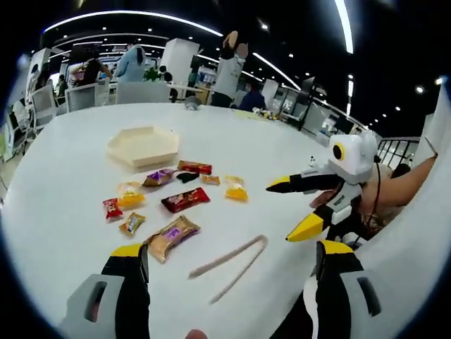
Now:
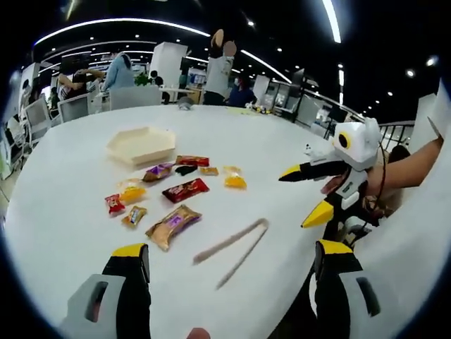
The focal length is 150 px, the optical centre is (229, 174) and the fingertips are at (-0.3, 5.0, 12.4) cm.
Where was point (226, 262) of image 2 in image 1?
[221, 279]
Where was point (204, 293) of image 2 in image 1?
[198, 307]
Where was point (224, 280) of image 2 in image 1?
[218, 296]
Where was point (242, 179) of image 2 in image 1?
[245, 191]
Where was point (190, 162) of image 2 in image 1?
[192, 168]
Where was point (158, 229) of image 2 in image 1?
[156, 240]
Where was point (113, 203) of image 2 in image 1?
[110, 207]
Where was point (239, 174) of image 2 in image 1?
[241, 186]
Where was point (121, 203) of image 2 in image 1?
[119, 208]
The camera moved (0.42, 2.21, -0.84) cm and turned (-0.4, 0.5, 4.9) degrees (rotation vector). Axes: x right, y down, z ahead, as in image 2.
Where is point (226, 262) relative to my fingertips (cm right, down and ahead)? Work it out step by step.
Same point in image 1: (221, 279)
Lens distortion: too large to triangulate
Depth by eye ~ 17.9 cm
Right of the camera ~ -0.4 cm
Down from the camera ~ 11.9 cm
Offset = (right, down, depth) - fingertips = (-0.4, 11.9, 17.9) - (-0.3, 5.0, 12.4) = (-0.1, 6.9, 5.5) cm
Is that point where the fingertips would close? no
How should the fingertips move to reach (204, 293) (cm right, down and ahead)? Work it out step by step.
Same point in image 1: (198, 307)
Lens distortion: too large to triangulate
Depth by eye ~ 13.5 cm
Right of the camera ~ -2.9 cm
Down from the camera ~ 14.1 cm
Offset = (right, down, depth) - fingertips = (-2.9, 14.1, 13.5) - (-0.3, 5.0, 12.4) = (-2.6, 9.1, 1.1) cm
Is that point where the fingertips would close? no
